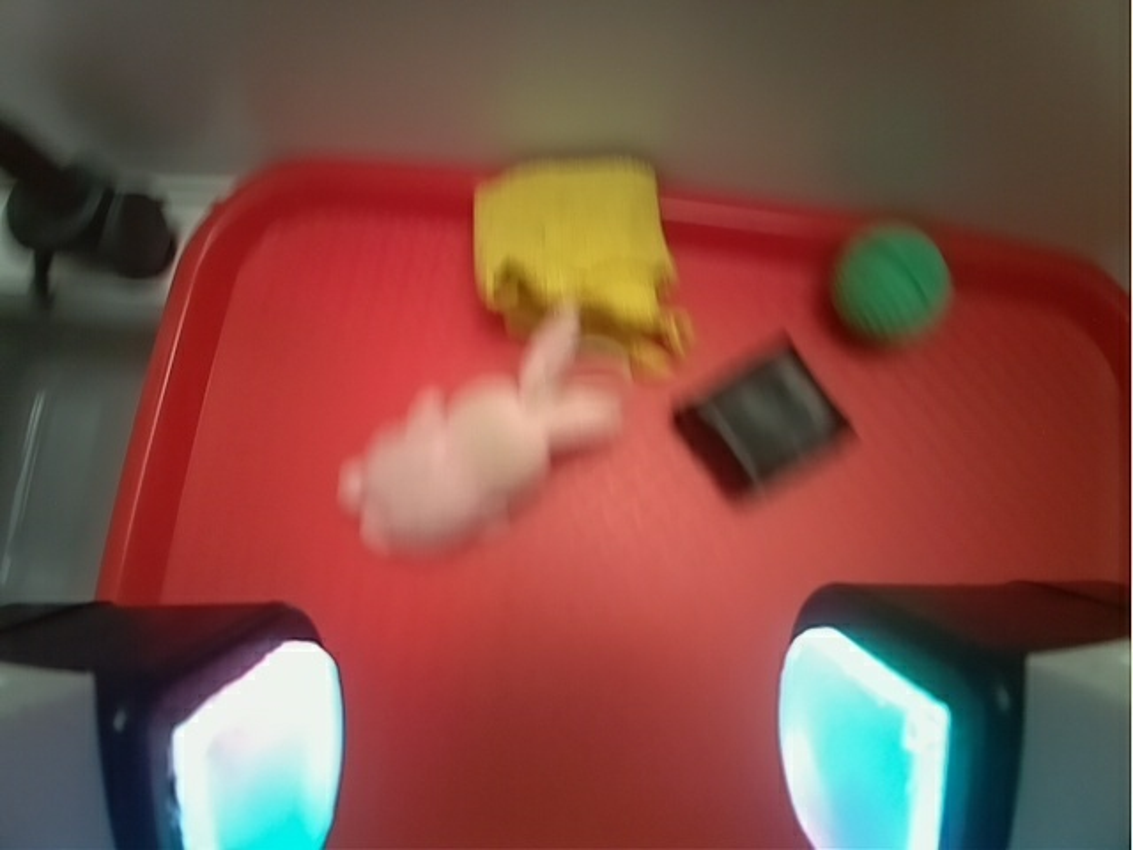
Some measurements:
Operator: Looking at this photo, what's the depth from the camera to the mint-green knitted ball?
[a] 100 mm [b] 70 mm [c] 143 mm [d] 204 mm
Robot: [d] 204 mm
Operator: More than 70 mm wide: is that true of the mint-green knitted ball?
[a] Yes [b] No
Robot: [b] No
